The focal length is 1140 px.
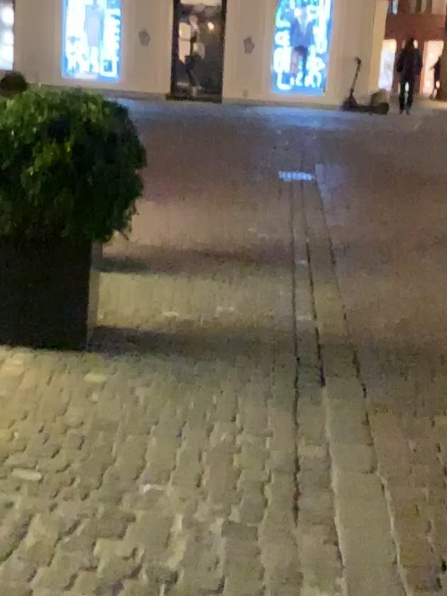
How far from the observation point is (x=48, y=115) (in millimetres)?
4484

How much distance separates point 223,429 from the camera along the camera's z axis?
3.97 m

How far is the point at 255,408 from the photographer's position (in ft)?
13.8

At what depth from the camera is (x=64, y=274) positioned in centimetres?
463

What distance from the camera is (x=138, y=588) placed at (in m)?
2.74

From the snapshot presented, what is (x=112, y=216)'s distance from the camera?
475 centimetres

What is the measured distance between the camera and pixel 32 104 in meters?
4.52
